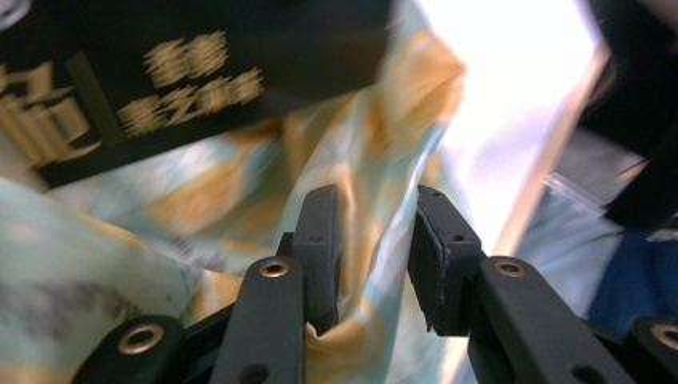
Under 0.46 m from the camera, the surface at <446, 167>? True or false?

true

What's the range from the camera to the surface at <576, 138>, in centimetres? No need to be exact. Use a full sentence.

The surface at <576, 138> has a depth from the camera of 146 cm.

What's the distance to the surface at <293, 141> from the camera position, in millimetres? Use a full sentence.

Measured from the camera, the surface at <293, 141> is 168 mm away.

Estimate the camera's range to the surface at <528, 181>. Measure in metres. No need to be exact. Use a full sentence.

The depth of the surface at <528, 181> is 0.23 m.

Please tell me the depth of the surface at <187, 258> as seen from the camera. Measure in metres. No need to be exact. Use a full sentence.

Along the camera's viewing axis, the surface at <187, 258> is 0.14 m out.

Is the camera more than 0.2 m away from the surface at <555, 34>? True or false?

true

